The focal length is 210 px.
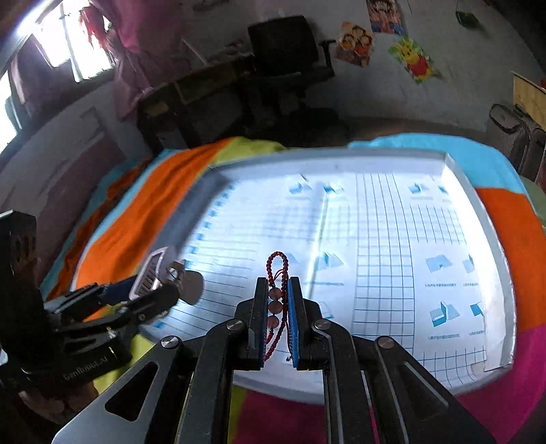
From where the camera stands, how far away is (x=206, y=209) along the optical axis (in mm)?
279

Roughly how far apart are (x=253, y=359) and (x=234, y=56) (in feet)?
5.441

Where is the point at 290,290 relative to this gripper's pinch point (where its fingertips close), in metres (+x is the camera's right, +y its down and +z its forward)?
(0.007, -0.006, -0.025)

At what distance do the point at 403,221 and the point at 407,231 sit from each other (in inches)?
0.50

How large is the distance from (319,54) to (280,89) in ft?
1.757

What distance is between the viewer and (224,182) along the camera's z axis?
1.008 ft

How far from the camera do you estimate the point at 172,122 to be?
81.5cm

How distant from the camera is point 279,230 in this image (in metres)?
0.216

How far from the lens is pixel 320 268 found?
17.4 centimetres

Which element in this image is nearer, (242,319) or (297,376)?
(242,319)

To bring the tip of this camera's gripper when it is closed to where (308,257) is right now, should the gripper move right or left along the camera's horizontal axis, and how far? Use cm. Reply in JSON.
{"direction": "right", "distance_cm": 3.0}

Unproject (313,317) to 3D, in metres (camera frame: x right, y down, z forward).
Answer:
(0.017, 0.038, 0.085)

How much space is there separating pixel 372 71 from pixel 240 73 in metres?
1.053

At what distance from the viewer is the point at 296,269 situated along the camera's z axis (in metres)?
0.180

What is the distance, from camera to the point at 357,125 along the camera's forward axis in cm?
146.8

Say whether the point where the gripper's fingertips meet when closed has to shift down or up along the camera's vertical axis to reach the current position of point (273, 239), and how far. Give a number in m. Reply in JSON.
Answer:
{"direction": "up", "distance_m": 0.027}

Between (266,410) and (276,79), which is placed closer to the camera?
(266,410)

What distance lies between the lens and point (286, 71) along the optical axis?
1.159 m

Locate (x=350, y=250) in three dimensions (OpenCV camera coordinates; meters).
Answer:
(0.067, 0.017, 0.176)

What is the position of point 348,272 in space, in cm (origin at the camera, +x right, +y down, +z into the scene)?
(6.1, 3.5, 16.4)

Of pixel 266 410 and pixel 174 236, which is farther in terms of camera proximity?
pixel 174 236

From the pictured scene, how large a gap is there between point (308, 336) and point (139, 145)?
4.106 feet

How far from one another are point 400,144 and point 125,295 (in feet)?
1.396

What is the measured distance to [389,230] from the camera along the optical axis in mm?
176

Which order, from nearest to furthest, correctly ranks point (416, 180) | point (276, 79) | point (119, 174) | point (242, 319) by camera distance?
point (242, 319)
point (416, 180)
point (119, 174)
point (276, 79)

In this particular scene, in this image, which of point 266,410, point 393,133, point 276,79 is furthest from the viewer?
point 393,133

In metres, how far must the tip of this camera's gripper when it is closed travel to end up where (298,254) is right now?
0.065
